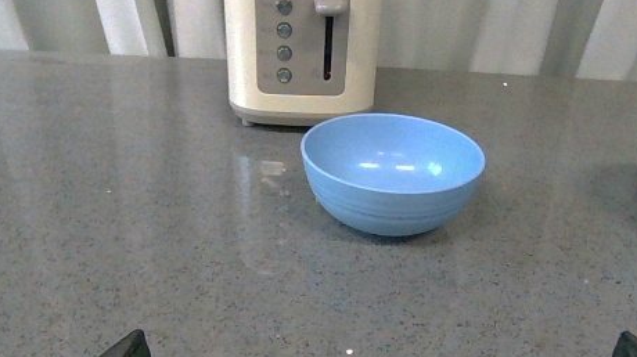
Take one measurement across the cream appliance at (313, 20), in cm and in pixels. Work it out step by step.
Physical size ~ 14.2 cm
Opposite edges: (226, 20), (378, 20)
Apparent size = 378 - 226 = 152 px
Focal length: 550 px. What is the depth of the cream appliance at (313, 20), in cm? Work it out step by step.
Distance = focal length * physical size / apparent size = 550 * 14.2 / 152 = 51.4 cm
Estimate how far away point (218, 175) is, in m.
0.489
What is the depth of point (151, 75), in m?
0.732
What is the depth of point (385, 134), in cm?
47.0
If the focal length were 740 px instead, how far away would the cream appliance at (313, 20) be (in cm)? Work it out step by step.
Distance = focal length * physical size / apparent size = 740 * 14.2 / 152 = 69.1 cm
